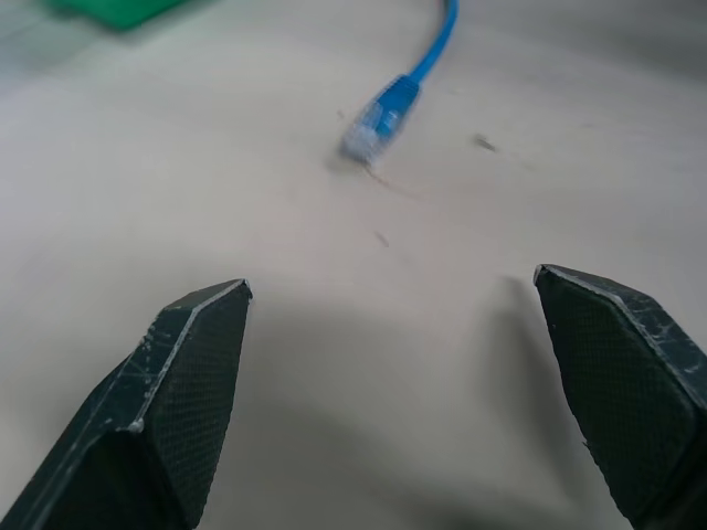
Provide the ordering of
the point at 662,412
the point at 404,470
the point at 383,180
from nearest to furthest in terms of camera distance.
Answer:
1. the point at 662,412
2. the point at 404,470
3. the point at 383,180

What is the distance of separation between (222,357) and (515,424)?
61 mm

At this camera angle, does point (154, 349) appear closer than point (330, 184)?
Yes

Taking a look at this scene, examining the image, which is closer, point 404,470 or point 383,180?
point 404,470

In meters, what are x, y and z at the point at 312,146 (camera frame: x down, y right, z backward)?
(-0.037, -0.013, -0.136)

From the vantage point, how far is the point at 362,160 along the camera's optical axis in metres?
0.13

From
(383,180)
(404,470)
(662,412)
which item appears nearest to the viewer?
(662,412)

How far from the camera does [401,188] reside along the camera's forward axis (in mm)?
126

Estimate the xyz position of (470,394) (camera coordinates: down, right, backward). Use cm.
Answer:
(2.8, 2.5, -9.5)

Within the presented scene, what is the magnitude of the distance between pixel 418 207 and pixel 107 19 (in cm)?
15.4

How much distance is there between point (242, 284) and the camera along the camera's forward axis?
99mm

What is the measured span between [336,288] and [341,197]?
0.03 metres

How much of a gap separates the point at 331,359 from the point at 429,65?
4.18 inches

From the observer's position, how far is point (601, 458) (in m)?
0.07

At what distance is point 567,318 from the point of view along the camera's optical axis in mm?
86

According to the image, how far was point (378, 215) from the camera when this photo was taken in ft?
0.40

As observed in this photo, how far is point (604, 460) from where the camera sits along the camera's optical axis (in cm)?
7.3

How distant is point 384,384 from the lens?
3.76 inches

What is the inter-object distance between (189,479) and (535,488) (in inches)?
2.48

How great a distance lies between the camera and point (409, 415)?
3.62 inches

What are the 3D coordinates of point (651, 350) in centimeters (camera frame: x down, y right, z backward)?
(1.2, 4.3, -6.3)
